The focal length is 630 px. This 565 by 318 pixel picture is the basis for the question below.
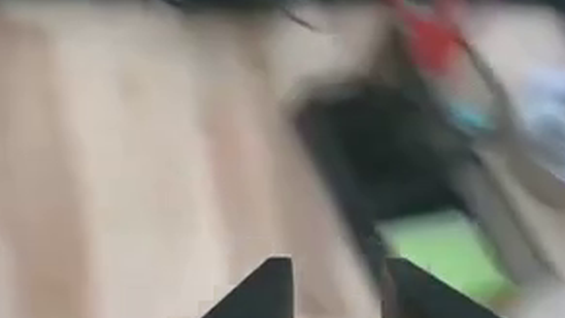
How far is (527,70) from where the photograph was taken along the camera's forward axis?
602 mm

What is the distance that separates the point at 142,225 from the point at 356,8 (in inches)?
11.61

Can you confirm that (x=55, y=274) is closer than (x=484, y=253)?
Yes

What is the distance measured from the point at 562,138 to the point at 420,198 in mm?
136

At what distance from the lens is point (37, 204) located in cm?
41.5

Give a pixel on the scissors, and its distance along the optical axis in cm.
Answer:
(433,4), 45.1 cm

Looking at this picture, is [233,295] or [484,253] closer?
[233,295]

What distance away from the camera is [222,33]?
0.53 meters

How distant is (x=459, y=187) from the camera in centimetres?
49.3

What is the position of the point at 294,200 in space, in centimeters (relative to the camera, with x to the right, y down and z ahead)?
(0.8, 3.1, 46.8)

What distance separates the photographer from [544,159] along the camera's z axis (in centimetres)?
51.0

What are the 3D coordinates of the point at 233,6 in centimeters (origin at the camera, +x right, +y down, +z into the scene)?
(-4.3, -13.2, 54.9)

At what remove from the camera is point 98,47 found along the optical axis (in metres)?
0.49

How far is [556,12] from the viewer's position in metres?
0.66

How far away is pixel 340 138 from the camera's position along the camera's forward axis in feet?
1.63

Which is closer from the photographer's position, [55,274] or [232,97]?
[55,274]

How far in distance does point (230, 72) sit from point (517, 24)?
1.020ft

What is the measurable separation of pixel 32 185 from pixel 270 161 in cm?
17.1
